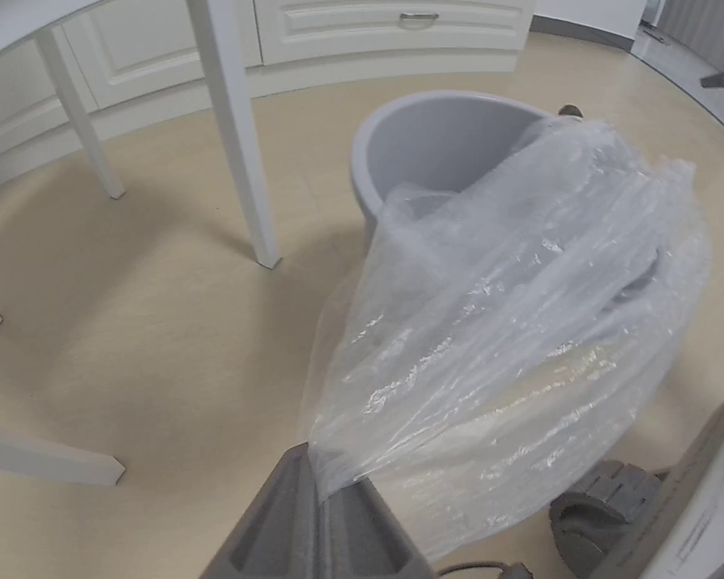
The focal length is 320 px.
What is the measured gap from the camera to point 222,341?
369 millimetres

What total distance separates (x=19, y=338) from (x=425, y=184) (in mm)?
612

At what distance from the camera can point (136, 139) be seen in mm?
604

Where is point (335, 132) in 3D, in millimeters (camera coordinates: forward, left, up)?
(625, 48, 322)

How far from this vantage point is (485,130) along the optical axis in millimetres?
275

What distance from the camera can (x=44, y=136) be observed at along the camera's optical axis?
1.651 ft

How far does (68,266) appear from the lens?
1.334ft

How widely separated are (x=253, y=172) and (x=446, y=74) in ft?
2.694

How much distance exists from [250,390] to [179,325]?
0.435 ft

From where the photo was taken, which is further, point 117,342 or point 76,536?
point 117,342

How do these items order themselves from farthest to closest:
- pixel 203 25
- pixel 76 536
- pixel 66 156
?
pixel 66 156
pixel 76 536
pixel 203 25

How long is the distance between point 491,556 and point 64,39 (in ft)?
3.508

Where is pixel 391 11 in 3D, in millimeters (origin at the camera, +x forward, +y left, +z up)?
(631, -92, 662)

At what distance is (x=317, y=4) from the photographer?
1.852ft

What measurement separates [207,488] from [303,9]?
87.2 cm

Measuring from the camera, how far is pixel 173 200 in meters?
0.496

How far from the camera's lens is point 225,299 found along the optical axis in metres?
0.399

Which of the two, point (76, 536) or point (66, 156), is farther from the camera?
point (66, 156)

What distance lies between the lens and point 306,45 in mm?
639

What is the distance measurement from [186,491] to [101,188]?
1.936 ft

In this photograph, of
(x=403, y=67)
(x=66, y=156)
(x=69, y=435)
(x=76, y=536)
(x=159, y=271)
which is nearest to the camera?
(x=76, y=536)

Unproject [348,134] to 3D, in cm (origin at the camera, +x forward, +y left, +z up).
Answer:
(62.3, 2.1, 31.5)
